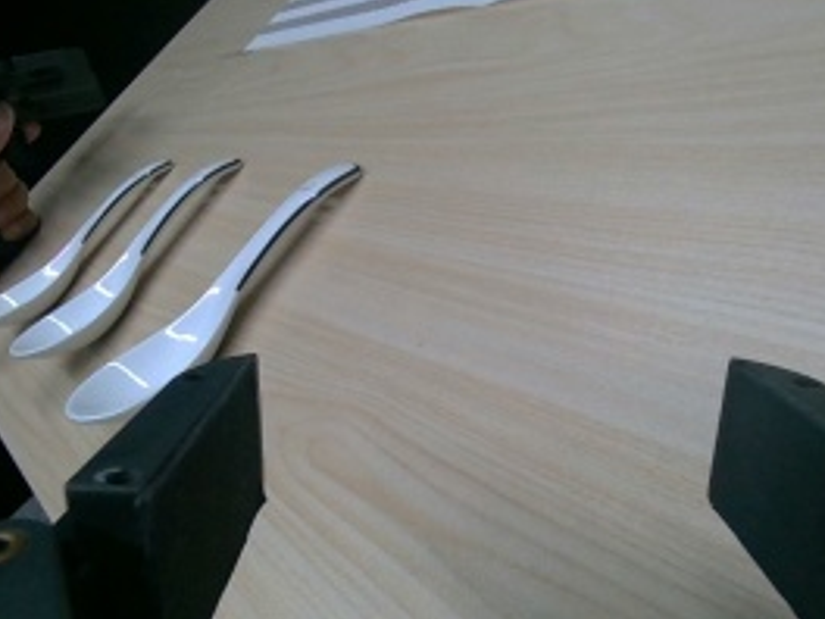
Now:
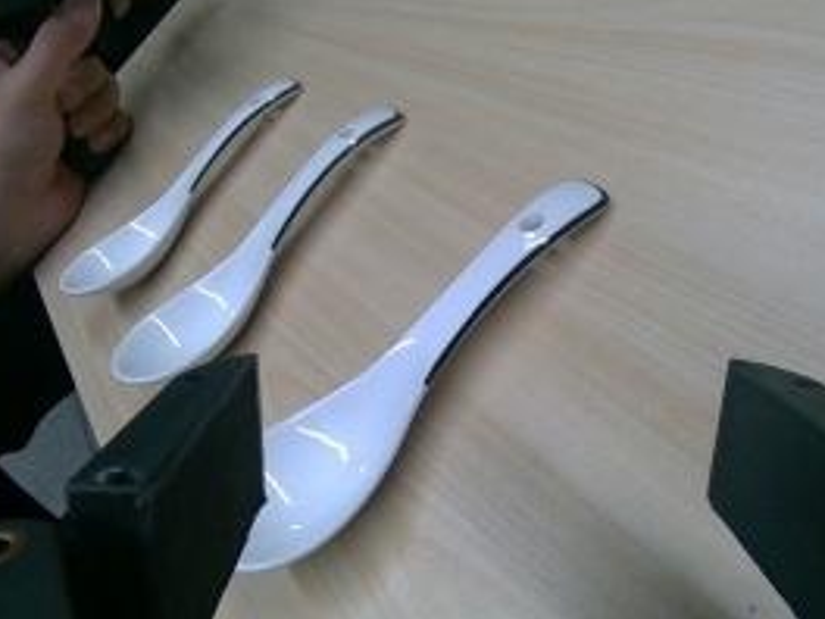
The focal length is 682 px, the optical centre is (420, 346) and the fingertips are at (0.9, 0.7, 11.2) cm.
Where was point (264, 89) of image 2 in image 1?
[142, 169]
